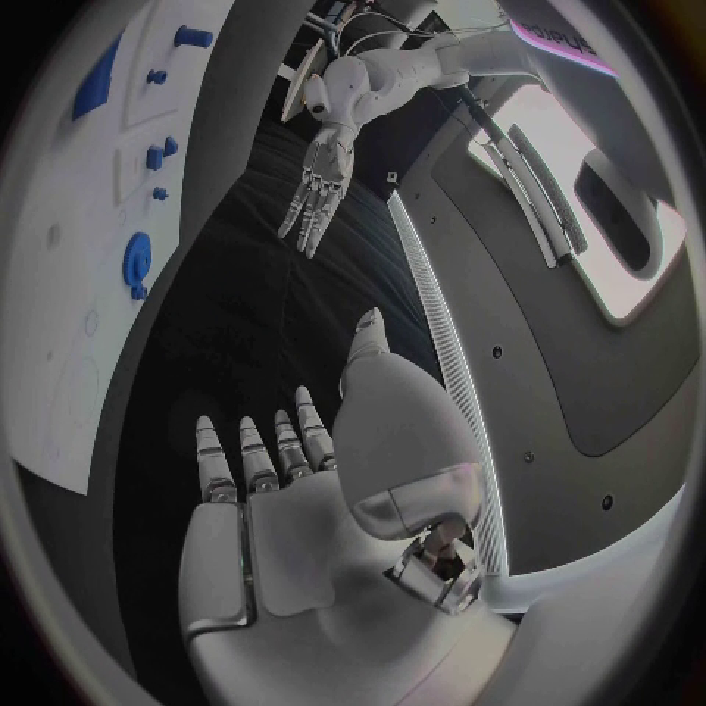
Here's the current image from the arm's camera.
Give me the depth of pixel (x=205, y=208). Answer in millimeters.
380 millimeters.
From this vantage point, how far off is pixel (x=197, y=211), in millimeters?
344 millimeters.
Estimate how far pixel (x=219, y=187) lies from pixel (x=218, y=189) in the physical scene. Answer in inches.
0.5 inches.
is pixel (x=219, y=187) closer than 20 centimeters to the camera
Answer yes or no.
No.
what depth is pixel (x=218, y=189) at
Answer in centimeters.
41.6 centimeters.
